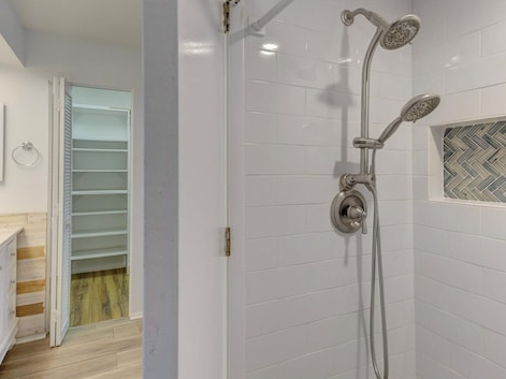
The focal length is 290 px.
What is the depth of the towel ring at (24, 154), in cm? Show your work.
Opposite edges: (10, 154), (40, 154)
Real span: about 24.2 cm
Apparent span = 40 - 10 = 30 px
Distance from the camera = focal length * real span / apparent span = 290 * 24.2 / 30 = 233.9 cm
